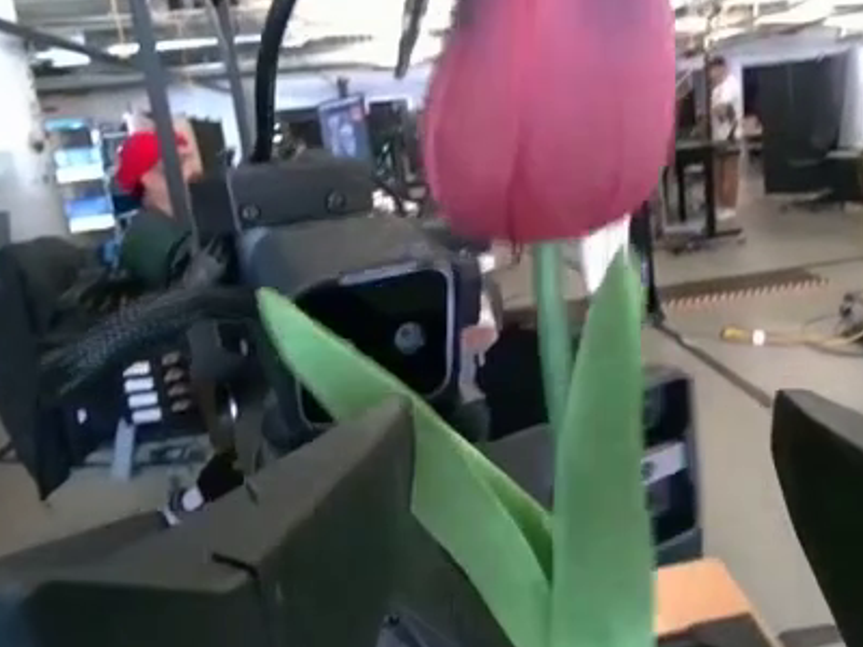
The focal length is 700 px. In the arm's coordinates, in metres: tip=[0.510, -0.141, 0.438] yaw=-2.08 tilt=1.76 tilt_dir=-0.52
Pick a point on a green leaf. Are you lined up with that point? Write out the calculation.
Green leaf: at (603, 542)
Going straight down, the gripper lands at: (598, 630)
Error right in the image ≈ 0.002 m
Error up in the image ≈ 0.007 m
Image right, in the arm's axes = (cos(yaw), sin(yaw)) = (cos(-2.08), sin(-2.08)) = (-0.487, -0.873)
Image up, in the arm's axes = (-sin(yaw), cos(yaw)) = (0.873, -0.487)
Move = error right · image right + error up · image up = 0.002 · (-0.487, -0.873) + 0.007 · (0.873, -0.487) = (0.005, -0.005) m
Goal = tip + move = (0.510, -0.141) + (0.005, -0.005) = (0.515, -0.146) m
Length of the move = √(0.005² + (-0.005)²) = 0.007 m
Lined up (within 0.02 m)? 0.007 < 0.02, so yes
